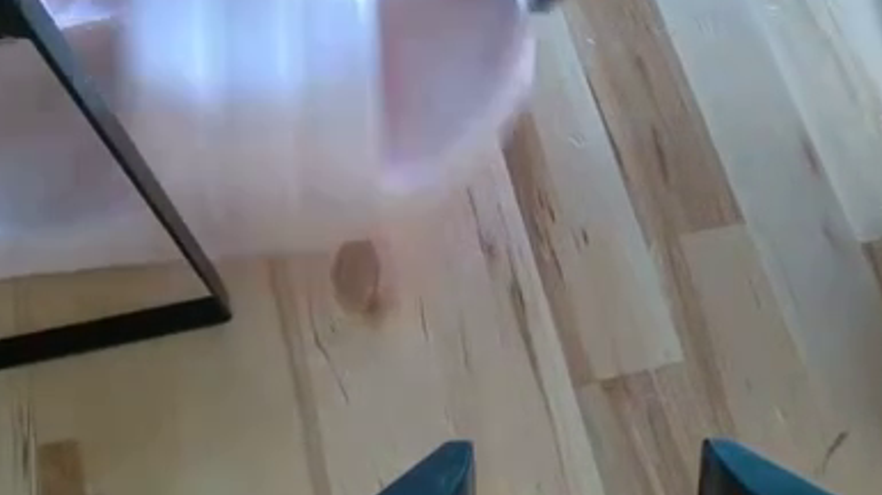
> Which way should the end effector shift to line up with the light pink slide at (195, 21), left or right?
left
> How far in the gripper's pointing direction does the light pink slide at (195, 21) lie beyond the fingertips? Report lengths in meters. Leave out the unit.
0.161
